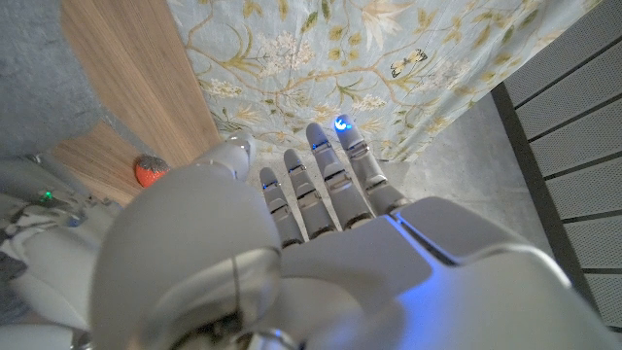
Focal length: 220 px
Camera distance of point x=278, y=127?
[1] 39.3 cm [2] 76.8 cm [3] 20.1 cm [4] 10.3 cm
2
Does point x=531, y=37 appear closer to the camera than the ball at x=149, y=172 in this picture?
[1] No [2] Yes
1
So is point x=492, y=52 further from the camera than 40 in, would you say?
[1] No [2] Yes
1
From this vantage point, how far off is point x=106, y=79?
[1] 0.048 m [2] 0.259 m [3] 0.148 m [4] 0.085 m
2
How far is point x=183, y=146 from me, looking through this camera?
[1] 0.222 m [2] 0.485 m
2
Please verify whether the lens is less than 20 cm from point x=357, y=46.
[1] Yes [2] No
2
